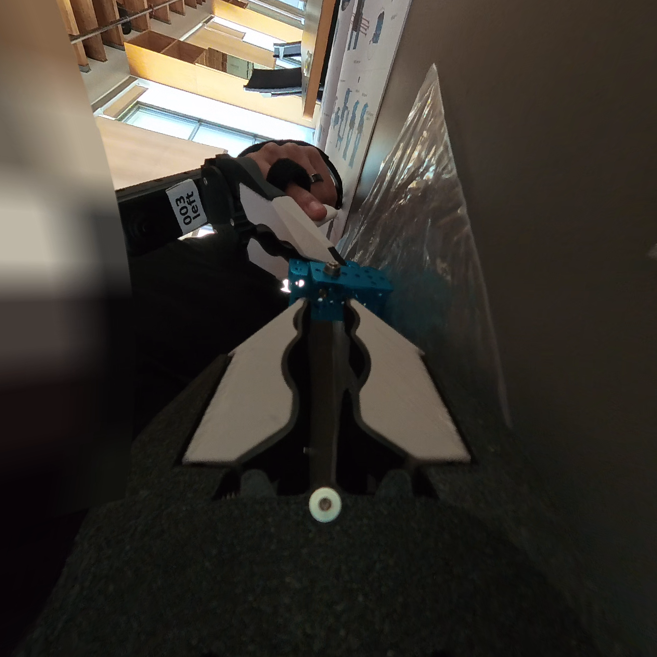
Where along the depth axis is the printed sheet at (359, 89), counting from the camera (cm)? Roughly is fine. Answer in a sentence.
The printed sheet at (359, 89) is at a depth of 28 cm.
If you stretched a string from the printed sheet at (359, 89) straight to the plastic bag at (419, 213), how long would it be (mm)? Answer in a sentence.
Measured in 3D, the distance from the printed sheet at (359, 89) to the plastic bag at (419, 213) is 228 mm.
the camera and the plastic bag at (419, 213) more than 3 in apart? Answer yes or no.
Yes
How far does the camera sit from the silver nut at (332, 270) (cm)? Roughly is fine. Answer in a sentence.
The distance from the camera to the silver nut at (332, 270) is 15 cm.
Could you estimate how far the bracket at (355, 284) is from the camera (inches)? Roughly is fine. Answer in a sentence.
The bracket at (355, 284) lies at roughly 6 in from the camera.
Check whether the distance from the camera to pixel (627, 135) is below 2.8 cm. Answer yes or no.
No
